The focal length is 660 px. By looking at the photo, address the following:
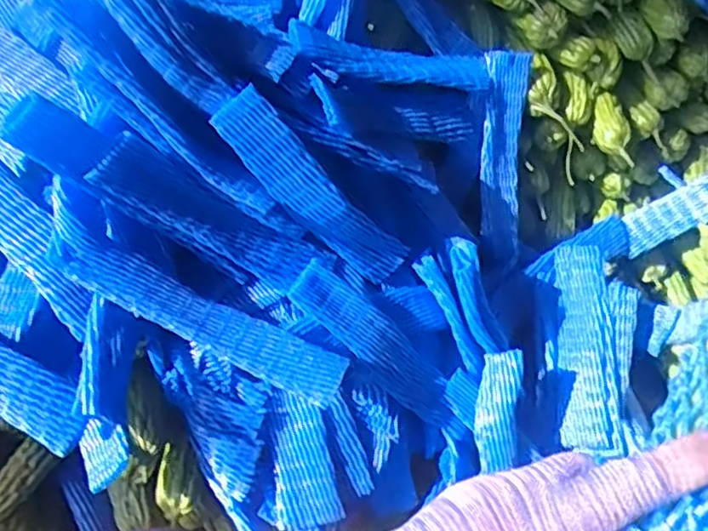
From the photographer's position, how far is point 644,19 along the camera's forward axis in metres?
0.82

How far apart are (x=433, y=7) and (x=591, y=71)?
21.2cm

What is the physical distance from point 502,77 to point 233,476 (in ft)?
1.76

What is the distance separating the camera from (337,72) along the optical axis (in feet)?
2.32

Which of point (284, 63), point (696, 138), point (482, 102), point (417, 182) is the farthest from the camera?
point (696, 138)

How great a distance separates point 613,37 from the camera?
0.83 metres

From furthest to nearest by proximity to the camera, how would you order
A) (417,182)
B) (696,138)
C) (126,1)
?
(696,138) → (417,182) → (126,1)

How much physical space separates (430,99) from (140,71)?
0.34m

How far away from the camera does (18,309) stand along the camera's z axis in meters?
0.56

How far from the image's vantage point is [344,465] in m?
0.64

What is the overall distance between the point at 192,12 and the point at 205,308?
0.941ft

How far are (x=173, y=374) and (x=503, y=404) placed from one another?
32.5 cm

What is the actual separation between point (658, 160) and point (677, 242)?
0.374ft

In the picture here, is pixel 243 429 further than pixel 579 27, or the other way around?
pixel 579 27

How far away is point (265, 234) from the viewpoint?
63.0cm

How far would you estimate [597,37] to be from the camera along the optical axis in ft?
2.71

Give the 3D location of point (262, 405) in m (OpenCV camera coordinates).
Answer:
(-0.086, 0.132, 0.622)

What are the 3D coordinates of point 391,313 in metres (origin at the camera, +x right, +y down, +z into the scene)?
(0.037, 0.048, 0.666)

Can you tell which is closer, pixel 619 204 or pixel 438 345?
pixel 438 345

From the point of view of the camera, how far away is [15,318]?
22.39 inches

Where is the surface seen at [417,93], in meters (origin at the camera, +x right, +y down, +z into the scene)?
(0.074, -0.200, 0.769)

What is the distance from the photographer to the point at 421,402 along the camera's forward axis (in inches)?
26.70

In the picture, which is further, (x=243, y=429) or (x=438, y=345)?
(x=438, y=345)
